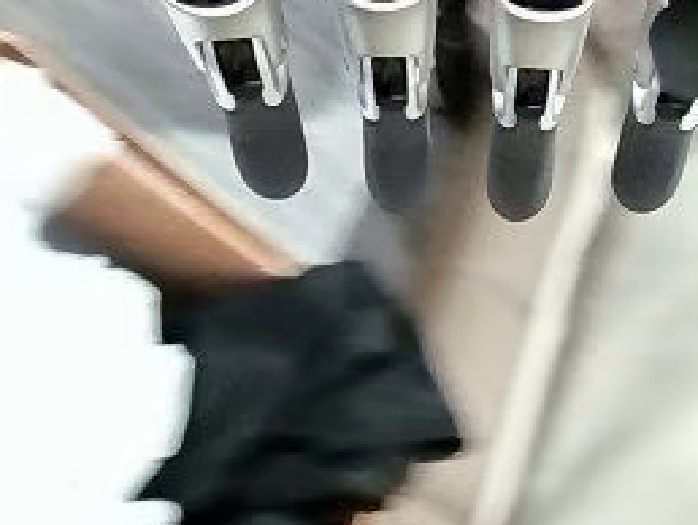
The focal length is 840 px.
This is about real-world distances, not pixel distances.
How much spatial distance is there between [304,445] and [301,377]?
0.043 metres

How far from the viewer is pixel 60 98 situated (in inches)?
20.03

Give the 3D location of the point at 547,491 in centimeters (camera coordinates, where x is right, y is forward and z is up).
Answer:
(13.4, 53.5, -15.4)

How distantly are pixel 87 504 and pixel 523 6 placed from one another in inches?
13.85

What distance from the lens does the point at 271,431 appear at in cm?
48.6

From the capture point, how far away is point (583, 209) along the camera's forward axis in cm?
77.3

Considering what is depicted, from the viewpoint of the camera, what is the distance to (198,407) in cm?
48.7

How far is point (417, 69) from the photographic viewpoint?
0.530ft

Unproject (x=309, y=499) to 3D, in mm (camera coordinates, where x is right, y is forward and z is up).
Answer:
(-22, 471, -136)

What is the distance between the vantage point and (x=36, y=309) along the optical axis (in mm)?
453

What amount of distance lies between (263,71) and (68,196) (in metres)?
0.413

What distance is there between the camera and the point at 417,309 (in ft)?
2.181

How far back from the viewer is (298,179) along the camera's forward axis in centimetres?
17.8

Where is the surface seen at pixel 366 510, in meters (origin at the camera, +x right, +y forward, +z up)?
(0.011, 0.494, -0.151)

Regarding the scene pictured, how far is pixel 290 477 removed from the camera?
47.2cm
